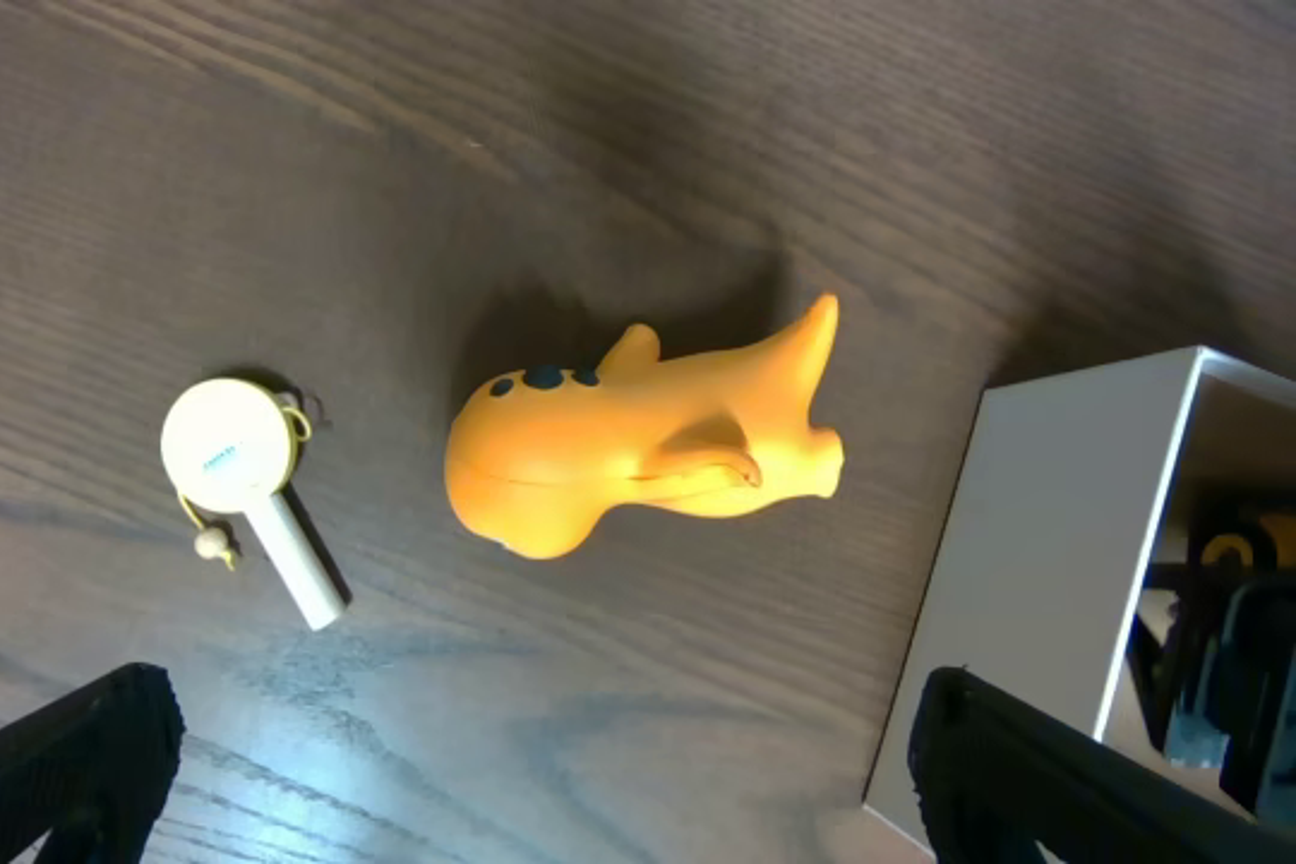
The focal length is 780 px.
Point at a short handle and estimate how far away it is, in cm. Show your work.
Pixel: (270, 514)
Edge pixels: (260, 500), (330, 620)
Size in pixels = √((330 − 260)² + (620 − 500)²) = 139 px
Real size ≈ 5.2 cm
Distance from the camera = focal length × real size ÷ size in pixels = 780 × 5.2 ÷ 139 = 29.2 cm
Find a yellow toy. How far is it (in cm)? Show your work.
Pixel: (680, 433)
Edge pixels: (446, 473), (814, 392)
Size in pixels = √((814 − 446)² + (473 − 392)²) = 377 px
Real size ≈ 13.1 cm
Distance from the camera = focal length × real size ÷ size in pixels = 780 × 13.1 ÷ 377 = 27.1 cm
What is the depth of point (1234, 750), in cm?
22.5
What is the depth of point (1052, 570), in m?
0.263
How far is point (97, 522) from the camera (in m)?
0.297
